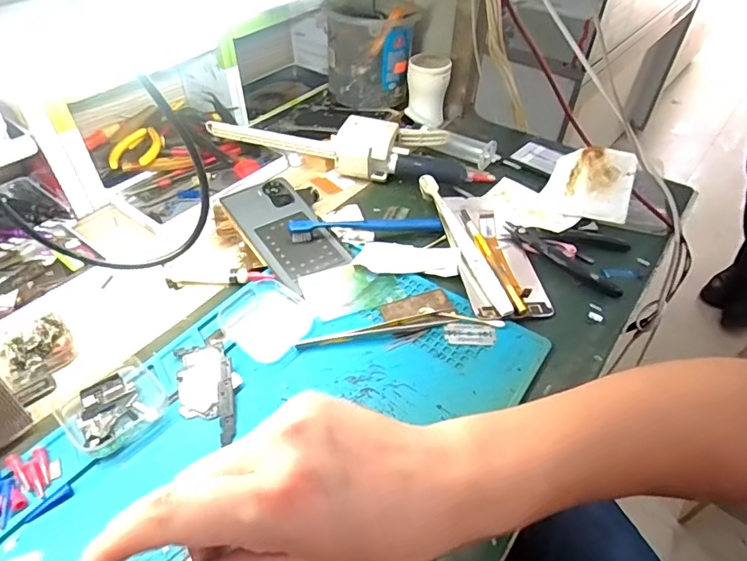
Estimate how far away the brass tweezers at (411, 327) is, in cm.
41.2
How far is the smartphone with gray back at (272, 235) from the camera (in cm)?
49.0
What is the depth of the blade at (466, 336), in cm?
41.0
